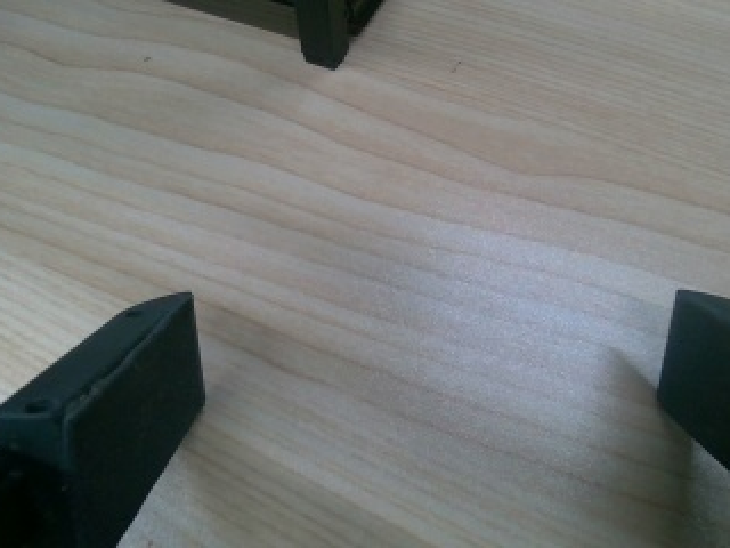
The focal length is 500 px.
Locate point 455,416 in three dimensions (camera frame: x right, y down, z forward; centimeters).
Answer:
(2.2, 3.4, 11.8)

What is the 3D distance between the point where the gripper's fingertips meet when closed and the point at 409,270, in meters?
0.03

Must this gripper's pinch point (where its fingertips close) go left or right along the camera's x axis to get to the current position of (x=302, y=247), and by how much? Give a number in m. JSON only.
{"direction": "left", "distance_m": 0.030}

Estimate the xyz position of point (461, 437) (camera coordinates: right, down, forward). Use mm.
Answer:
(23, 38, 116)

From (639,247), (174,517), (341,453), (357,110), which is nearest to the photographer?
(174,517)

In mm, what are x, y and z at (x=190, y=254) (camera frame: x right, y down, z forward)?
(-48, -5, 140)

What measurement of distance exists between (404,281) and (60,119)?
0.417 ft

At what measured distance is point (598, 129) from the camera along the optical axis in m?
0.16

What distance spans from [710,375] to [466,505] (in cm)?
5.7

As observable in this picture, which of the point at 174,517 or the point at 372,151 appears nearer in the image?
the point at 174,517

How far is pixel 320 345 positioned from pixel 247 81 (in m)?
0.10

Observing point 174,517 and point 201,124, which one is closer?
point 174,517

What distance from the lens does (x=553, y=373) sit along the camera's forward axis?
0.401 feet

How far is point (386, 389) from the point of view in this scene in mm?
122

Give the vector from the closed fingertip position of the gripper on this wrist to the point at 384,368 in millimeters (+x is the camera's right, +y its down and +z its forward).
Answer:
(-7, 17, 12)

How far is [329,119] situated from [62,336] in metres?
0.10

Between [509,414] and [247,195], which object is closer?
[509,414]

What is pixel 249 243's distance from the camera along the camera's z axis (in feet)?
0.46

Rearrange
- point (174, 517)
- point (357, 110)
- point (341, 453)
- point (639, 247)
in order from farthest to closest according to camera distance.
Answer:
point (357, 110) → point (639, 247) → point (341, 453) → point (174, 517)

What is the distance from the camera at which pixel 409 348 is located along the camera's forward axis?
126 mm

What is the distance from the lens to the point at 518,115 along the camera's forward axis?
0.16 meters

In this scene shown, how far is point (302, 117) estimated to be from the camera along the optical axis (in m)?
0.16

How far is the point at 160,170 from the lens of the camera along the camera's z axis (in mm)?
153

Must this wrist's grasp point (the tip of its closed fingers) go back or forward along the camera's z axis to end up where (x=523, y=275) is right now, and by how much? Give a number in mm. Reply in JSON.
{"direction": "forward", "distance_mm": 23}

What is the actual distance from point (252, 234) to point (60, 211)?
5.7 centimetres

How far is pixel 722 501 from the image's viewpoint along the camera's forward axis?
0.11 meters
